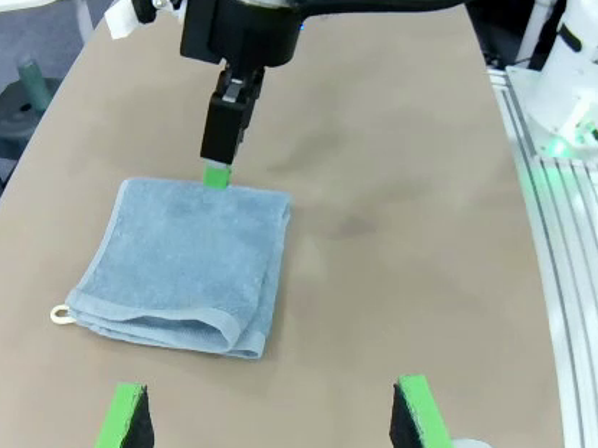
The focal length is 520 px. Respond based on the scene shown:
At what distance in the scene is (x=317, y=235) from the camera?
0.521 metres

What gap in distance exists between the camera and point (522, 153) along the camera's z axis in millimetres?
805

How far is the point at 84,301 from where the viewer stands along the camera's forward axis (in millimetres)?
459

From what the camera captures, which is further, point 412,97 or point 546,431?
point 412,97

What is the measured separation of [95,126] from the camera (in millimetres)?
613

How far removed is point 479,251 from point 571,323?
0.752 ft

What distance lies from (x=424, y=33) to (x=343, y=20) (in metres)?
0.126

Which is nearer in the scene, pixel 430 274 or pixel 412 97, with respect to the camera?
pixel 430 274

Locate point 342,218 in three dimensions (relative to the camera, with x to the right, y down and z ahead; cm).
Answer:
(4.4, -0.6, 53.4)

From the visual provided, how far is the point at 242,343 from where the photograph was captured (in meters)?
0.445

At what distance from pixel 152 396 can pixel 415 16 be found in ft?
2.262

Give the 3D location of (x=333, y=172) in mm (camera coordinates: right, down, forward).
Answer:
(38, -57, 572)

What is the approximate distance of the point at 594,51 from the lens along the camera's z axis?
69.5cm

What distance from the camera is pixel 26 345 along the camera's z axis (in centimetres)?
43.4

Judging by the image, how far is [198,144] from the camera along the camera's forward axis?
593mm

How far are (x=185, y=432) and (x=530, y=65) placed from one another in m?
2.179

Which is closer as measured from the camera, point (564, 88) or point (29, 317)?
point (29, 317)

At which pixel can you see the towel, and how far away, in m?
(179,265), 0.490 m
